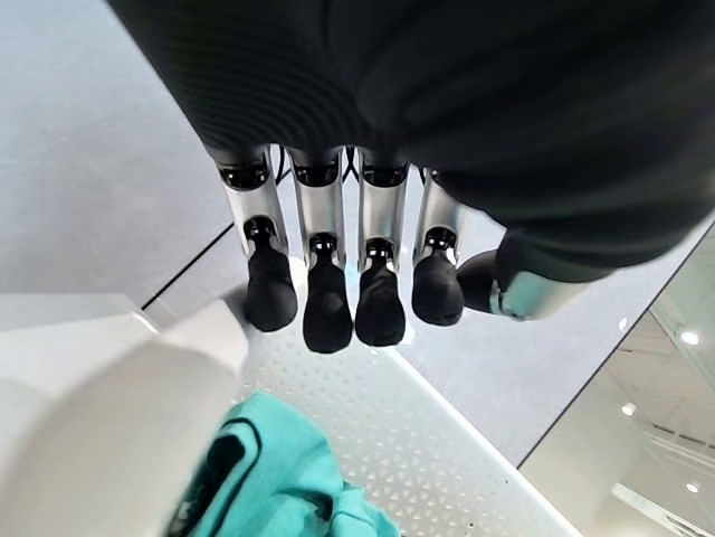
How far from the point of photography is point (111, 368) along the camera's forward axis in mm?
99

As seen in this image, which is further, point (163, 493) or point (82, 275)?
point (82, 275)

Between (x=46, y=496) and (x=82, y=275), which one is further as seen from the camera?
(x=82, y=275)

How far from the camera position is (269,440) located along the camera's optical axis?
197 millimetres

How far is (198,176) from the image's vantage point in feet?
1.665

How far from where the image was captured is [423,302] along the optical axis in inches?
4.21

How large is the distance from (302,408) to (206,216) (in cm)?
34.2

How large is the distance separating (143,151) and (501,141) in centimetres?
57.2

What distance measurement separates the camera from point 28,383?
0.637 ft

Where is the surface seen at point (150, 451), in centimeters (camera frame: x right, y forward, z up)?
(-5.5, 9.0, -4.2)

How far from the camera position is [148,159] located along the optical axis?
491 mm

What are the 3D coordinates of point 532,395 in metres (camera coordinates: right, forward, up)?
(0.313, 0.657, -0.199)

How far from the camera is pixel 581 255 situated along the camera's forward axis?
7.8 cm

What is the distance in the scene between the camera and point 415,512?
13.10 inches

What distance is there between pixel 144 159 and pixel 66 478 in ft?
1.707

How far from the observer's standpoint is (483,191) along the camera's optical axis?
68mm

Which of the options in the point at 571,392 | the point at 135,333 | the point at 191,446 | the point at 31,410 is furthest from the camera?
the point at 571,392

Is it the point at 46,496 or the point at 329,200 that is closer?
the point at 46,496

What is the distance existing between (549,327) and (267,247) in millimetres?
659

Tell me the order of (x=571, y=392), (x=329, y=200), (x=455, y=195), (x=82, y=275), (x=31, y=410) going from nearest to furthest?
(x=455, y=195), (x=329, y=200), (x=31, y=410), (x=82, y=275), (x=571, y=392)

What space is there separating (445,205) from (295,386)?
0.251 meters

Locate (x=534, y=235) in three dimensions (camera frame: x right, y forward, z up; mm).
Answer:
(35, 73, 11)

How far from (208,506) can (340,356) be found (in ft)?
0.551
